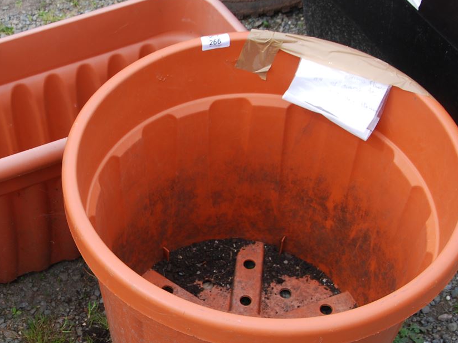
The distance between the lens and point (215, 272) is five feet.
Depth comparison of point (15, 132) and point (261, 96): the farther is point (15, 132).
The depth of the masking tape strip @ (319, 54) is four feet.
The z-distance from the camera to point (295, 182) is four feet.
